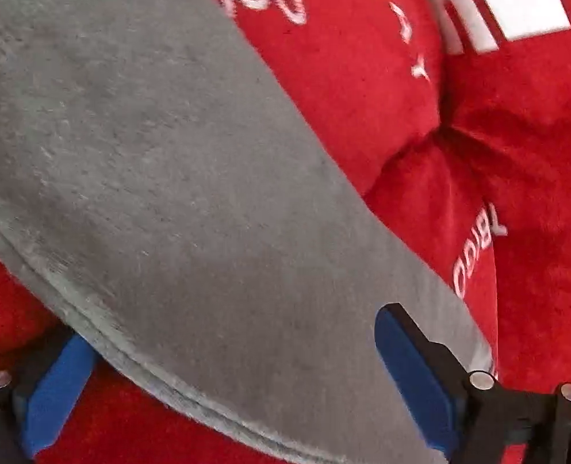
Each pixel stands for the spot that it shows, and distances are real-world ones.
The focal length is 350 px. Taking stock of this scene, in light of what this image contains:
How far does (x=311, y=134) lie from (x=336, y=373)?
0.105 m

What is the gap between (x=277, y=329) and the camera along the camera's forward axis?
12.9 centimetres

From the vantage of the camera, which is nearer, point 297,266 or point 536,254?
point 297,266

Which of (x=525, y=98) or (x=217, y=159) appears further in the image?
(x=525, y=98)

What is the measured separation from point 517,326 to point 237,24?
39.8cm

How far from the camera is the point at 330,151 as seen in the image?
17.9 cm

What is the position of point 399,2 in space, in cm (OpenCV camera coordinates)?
(10.2, -18.6, 24.0)

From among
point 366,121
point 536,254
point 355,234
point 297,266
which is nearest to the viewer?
point 297,266

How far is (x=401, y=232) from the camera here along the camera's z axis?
0.224m

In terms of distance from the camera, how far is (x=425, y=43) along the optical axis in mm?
268

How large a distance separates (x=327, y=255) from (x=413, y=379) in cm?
7.4

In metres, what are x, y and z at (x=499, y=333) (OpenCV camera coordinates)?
(0.255, 0.122, 0.352)

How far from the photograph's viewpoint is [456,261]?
27.1 cm

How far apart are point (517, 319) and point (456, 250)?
0.153m

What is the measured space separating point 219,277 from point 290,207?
42 mm

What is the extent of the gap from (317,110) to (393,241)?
0.273ft

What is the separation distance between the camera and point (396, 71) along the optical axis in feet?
0.753

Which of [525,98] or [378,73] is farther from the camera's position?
[525,98]

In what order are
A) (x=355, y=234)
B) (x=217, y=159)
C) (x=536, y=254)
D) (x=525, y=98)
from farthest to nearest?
(x=536, y=254), (x=525, y=98), (x=355, y=234), (x=217, y=159)

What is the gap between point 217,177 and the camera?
11.5 centimetres

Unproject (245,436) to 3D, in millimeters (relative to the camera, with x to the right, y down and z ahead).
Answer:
(-12, 72, 110)

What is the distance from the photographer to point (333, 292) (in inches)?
6.07

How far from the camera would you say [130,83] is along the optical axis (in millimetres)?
92
